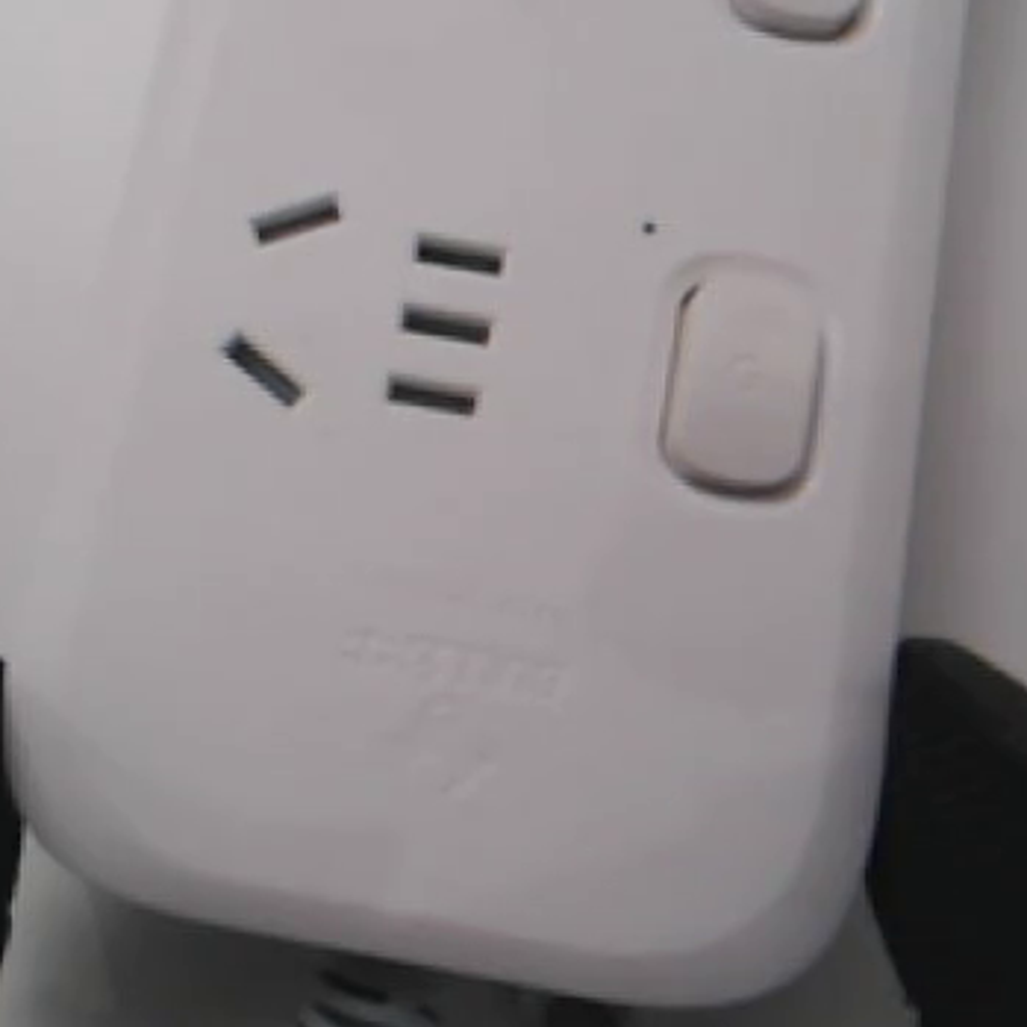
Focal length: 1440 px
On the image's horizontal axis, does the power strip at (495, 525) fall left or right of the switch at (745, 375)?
left
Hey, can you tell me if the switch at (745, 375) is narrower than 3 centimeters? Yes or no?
Yes
